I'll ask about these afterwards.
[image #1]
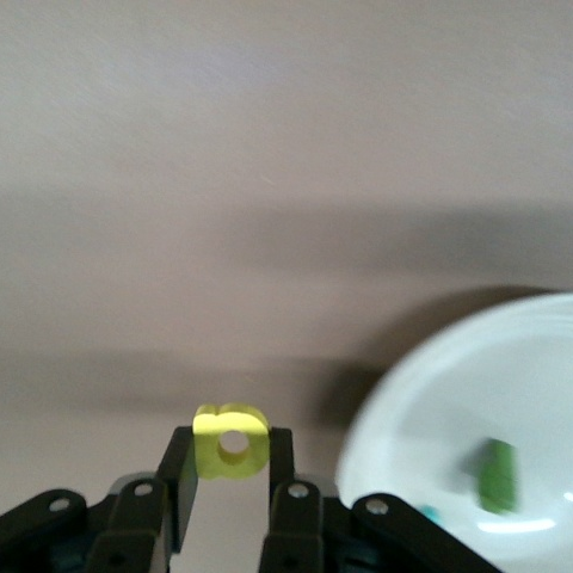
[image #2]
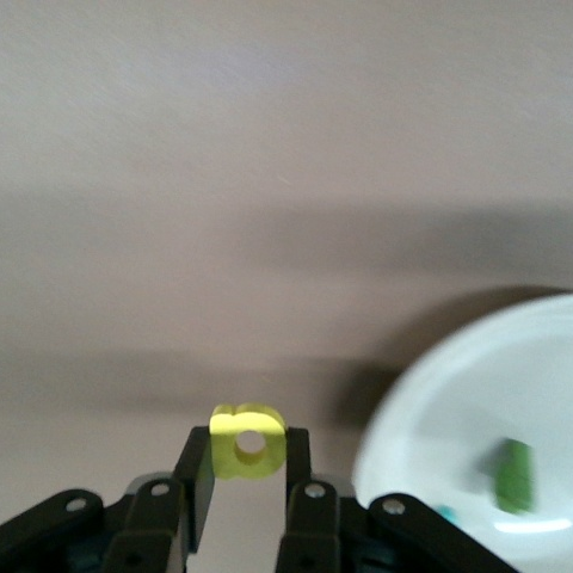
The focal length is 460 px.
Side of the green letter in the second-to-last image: right.
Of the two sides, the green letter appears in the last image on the right.
